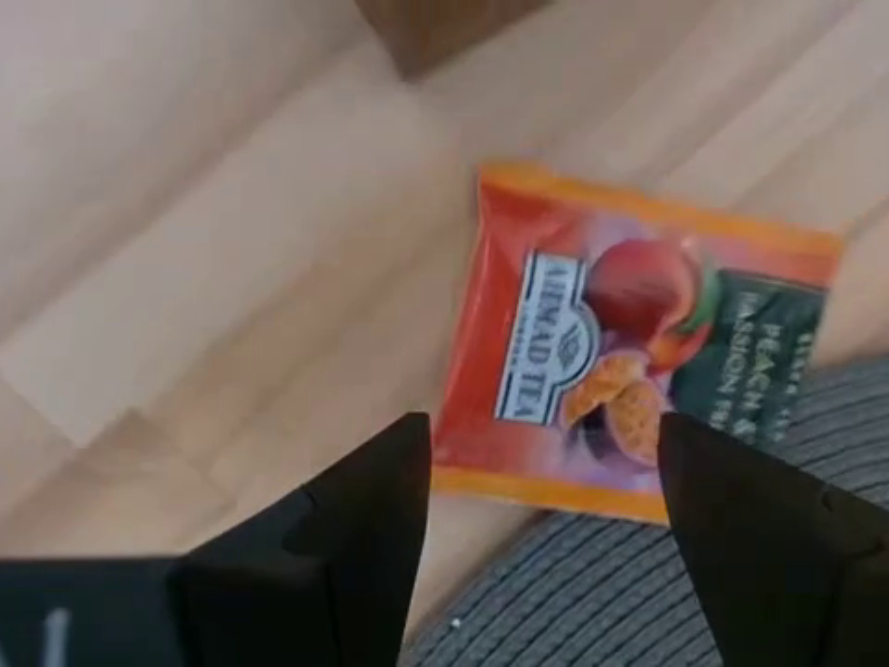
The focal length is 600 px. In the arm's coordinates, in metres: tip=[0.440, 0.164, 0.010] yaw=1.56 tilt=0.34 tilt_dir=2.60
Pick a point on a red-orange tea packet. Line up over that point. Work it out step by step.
Red-orange tea packet: pixel (638, 362)
Going straight down, the gripper lands at: (535, 431)
Error right in the picture: about 0.021 m
Error up in the picture: about 0.013 m
Picture right, in the arm's axes = (cos(yaw), sin(yaw)) = (cos(1.56), sin(1.56)) = (0.011, 1.000)
Picture up, in the arm's axes = (-sin(yaw), cos(yaw)) = (-1.000, 0.011)
Move = error right * picture right + error up * picture up = 0.021 * (0.011, 1.000) + 0.013 * (-1.000, 0.011) = (-0.013, 0.021) m
Goal = tip + move = (0.440, 0.164) + (-0.013, 0.021) = (0.427, 0.185) m
Length of the move = sqrt((-0.013)^2 + 0.021^2) = 0.025 m
Lined up before moving (within 0.02 m)? 0.025 >= 0.02, so no
